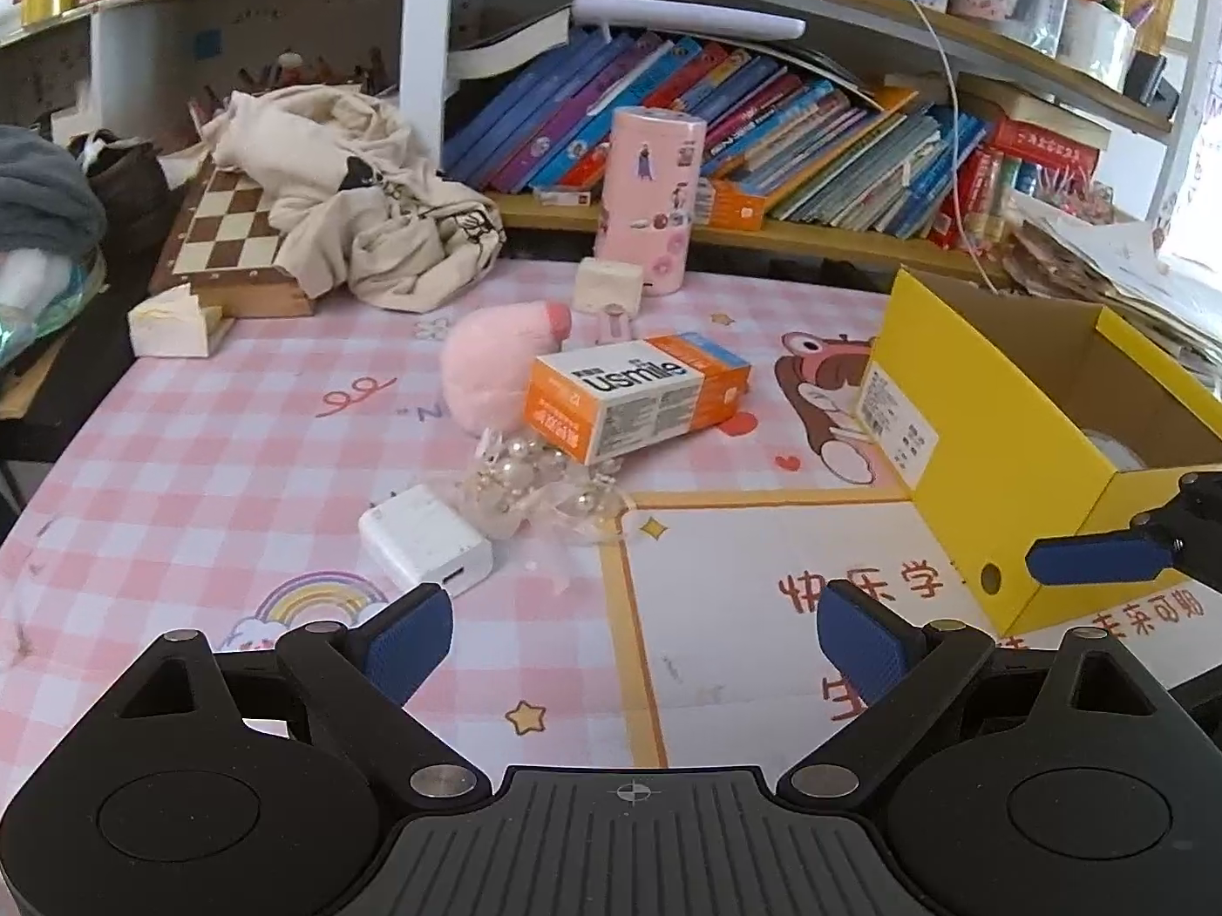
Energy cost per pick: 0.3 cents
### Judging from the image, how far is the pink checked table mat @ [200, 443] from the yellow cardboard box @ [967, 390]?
About 47.2 centimeters

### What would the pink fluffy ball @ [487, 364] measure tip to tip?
About 8.0 centimeters

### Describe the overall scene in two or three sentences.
A black gripper with blue pads reaches over a desk covered with a pink and white checked mat printed with cartoon designs. Several small items lie on the mat, including a white charger, a pearly beaded accessory, a fluffy pink object and an orange and white box, with an open yellow box to the right. Behind them are a pink cylinder, a folded chessboard with beige cloth on it, and a shelf packed with books.

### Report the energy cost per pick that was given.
0.3 cents per pick

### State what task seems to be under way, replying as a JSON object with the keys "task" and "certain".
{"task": "picking up small items from the desk, possibly to put them in the open box", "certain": false}

